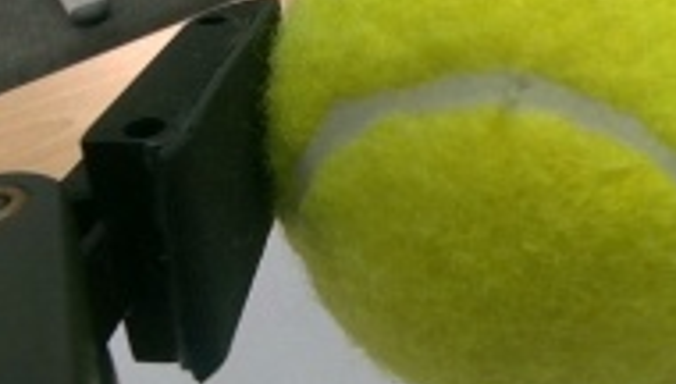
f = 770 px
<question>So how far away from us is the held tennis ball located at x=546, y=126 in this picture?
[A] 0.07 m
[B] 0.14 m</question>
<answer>A</answer>
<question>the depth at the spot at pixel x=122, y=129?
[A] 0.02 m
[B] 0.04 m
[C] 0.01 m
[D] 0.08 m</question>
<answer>D</answer>
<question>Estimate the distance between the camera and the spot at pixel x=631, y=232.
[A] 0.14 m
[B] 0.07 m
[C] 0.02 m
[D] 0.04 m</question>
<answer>B</answer>
